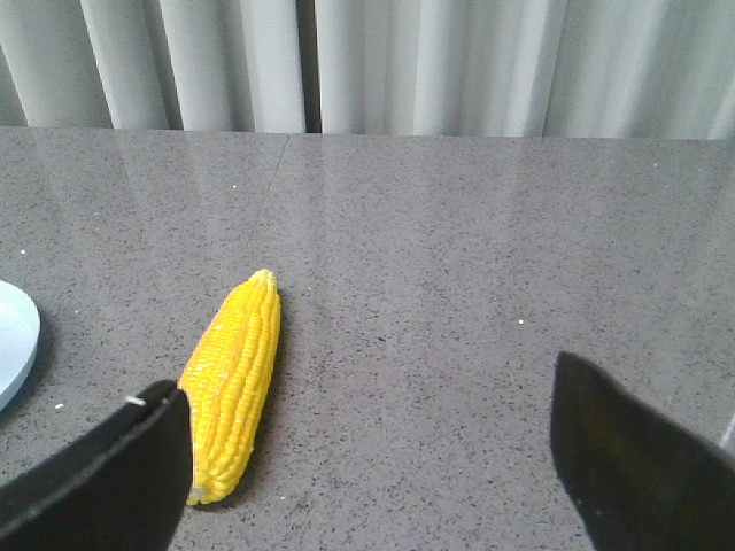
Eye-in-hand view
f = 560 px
Checking alignment with the plate at pixel (18, 315): does the arm go left or right?
Answer: left
Is the corn at pixel (225, 378) further left than the gripper is?
Answer: yes
How far into the scene is the corn at pixel (225, 378), counting from the camera?
Answer: It's 31.8 centimetres away.
What is the remaining forward travel for the fingers to reach the plate at pixel (18, 315)?
Answer: The plate at pixel (18, 315) is 26.8 centimetres ahead.
